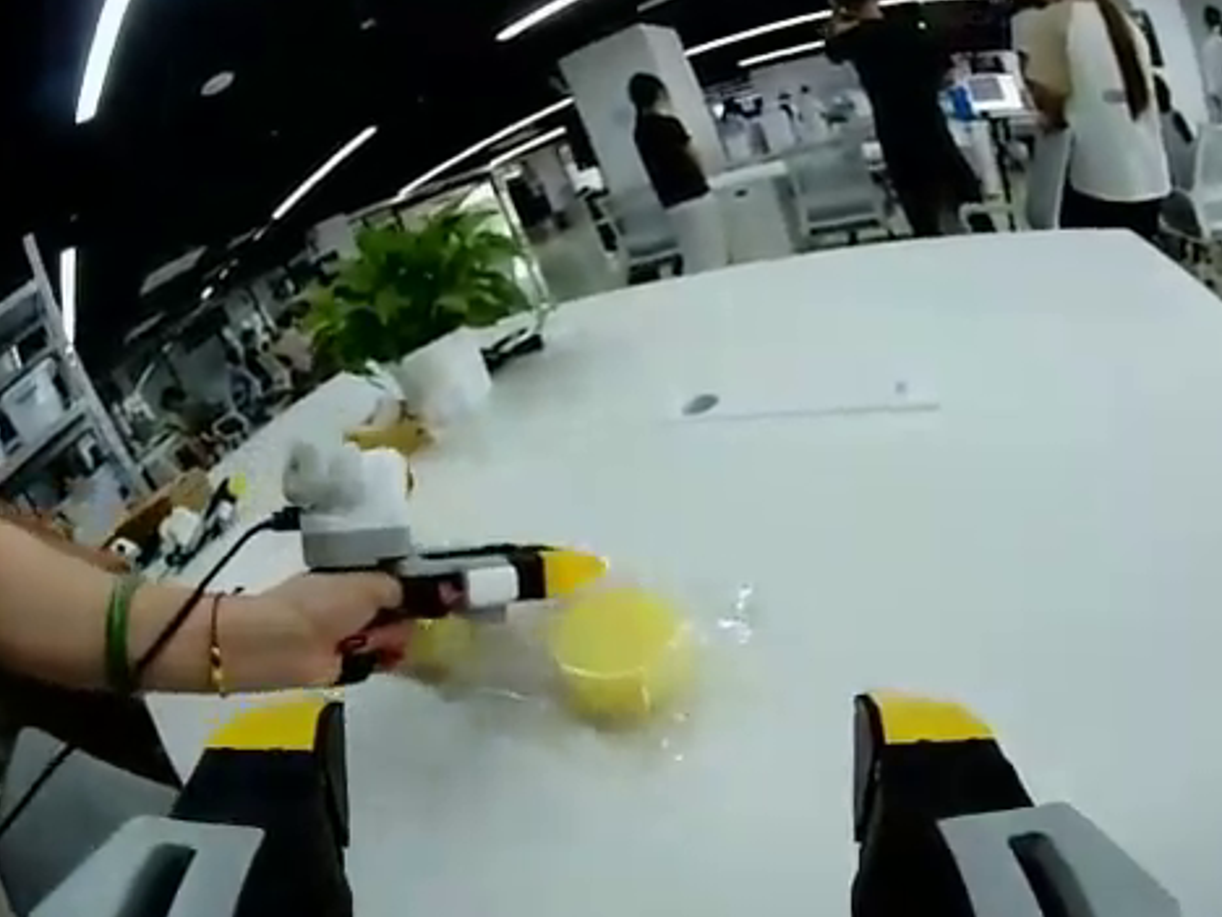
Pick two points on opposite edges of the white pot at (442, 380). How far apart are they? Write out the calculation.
Real size ≈ 13.4 cm
Opposite edges: (406, 401), (480, 363)
Size in the image = sqrt((480 - 406)^2 + (401 - 363)^2) = 83 px
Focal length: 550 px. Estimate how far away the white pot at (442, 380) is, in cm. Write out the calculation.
Distance from the camera = focal length * real size / size in the image = 550 * 13.4 / 83 = 88.8 cm
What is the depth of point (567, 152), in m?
5.370
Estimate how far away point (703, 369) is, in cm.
66.3
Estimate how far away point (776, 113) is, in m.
4.816
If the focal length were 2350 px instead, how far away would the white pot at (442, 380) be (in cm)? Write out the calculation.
Distance from the camera = focal length * real size / size in the image = 2350 * 13.4 / 83 = 379.4 cm
